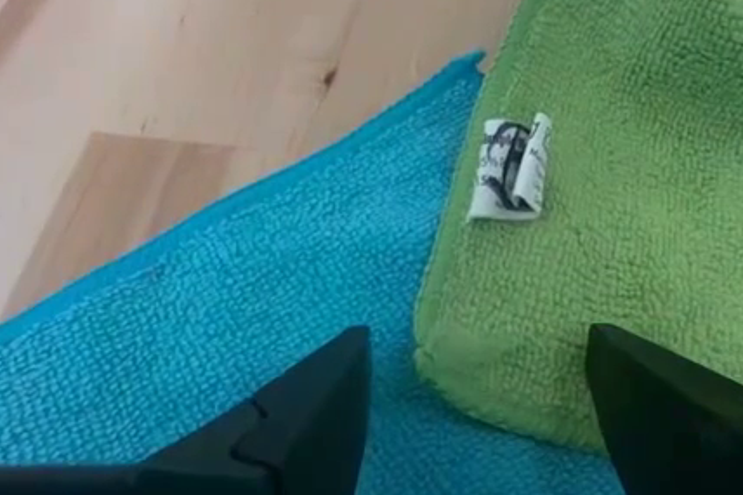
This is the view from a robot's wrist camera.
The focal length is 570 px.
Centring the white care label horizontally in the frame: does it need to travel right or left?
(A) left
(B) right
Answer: (A)
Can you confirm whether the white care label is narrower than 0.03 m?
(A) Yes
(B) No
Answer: (A)
